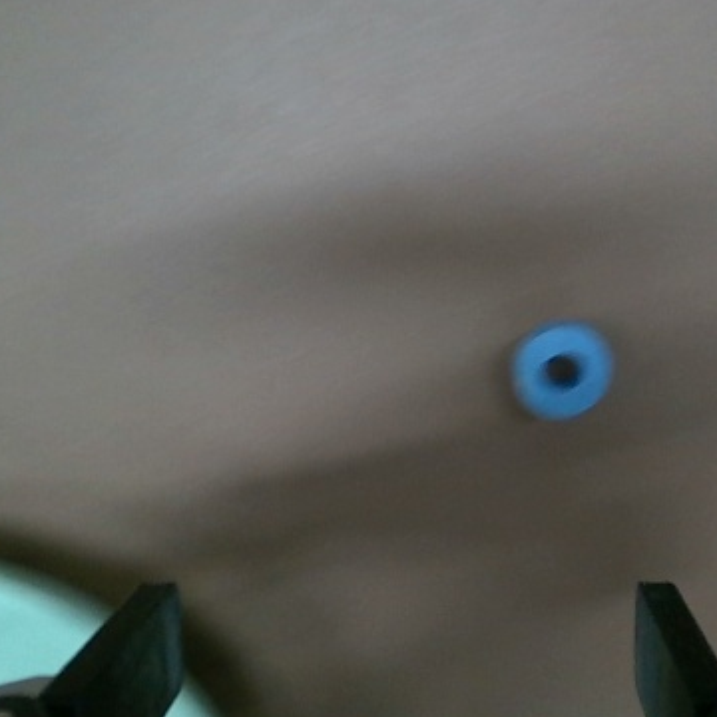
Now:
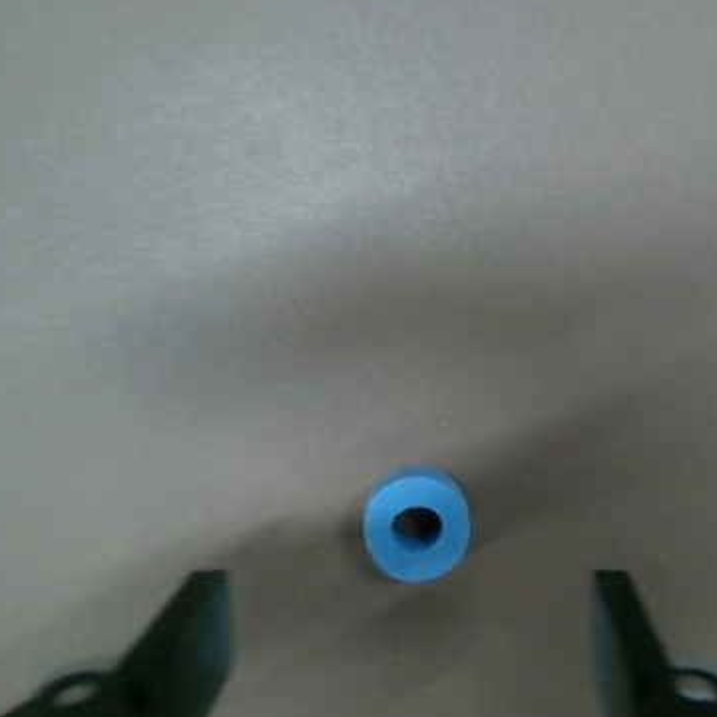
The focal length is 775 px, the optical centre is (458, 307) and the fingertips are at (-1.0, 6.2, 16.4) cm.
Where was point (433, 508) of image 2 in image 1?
[577, 356]
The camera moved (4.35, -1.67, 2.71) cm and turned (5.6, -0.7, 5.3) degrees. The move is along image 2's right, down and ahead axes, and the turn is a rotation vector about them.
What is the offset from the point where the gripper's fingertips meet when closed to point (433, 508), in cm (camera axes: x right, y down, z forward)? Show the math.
Match in image 1: (577, 356)
Lens distortion: small
With the camera's turn undone = (577, 356) rotated by (-5.6, 0.7, -5.3) degrees = (596, 421)
Disparity in x = 596 - 433 = 163 px
Pixels from centre = 596 - 458 = 138 px
Depth = (focal length · move right - pixels from centre · move ahead) / disparity = (775 · 4.35 - 138 · 2.71) / 163 = (3371.25 - 373.98) / 163 = 2997.27 / 163 = 18.4 cm
Right of the camera = (x - centre x) · depth / focal length = (433 - 458) · 18.4 / 775 = -0.6 cm
Down from the camera = (y - centre y) · depth / focal length = (508 - 307) · 18.4 / 775 = 4.8 cm
From the fingertips = (right, down, depth) - fingertips = (-0.6, 4.8, 18.4) - (-1.0, 6.2, 16.4) = (0.4, -1.4, 2.0) cm
If I closed now, would that point be between the fingertips? no
